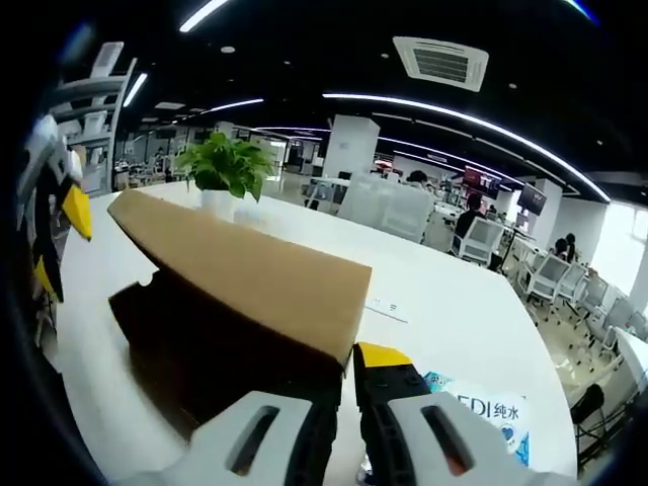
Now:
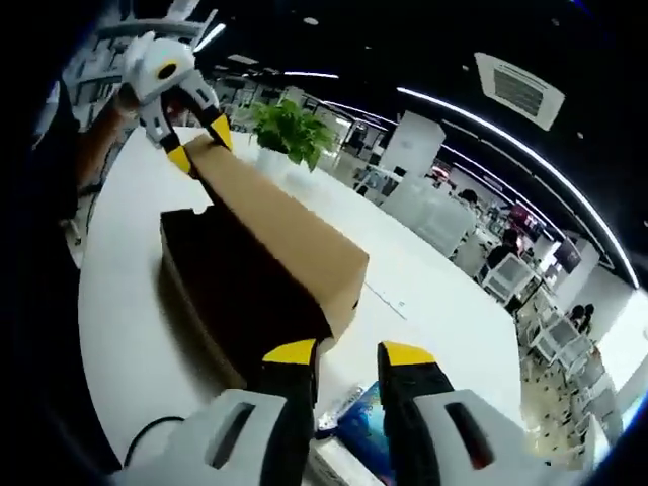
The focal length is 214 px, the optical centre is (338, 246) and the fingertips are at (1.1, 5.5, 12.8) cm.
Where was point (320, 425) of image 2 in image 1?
[359, 476]
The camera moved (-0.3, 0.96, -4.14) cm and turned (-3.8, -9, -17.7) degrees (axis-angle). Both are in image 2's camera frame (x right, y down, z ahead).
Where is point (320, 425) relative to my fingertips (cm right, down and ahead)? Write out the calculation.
Match in image 1: (359, 476)
Lens distortion: too large to triangulate
Depth ≈ 19.1 cm
Right of the camera ≈ -2.3 cm
Down from the camera ≈ 21.9 cm
Offset = (right, down, depth) - fingertips = (-2.3, 21.9, 19.1) - (1.1, 5.5, 12.8) = (-3.4, 16.4, 6.3) cm
Is that point where the fingertips would close? no
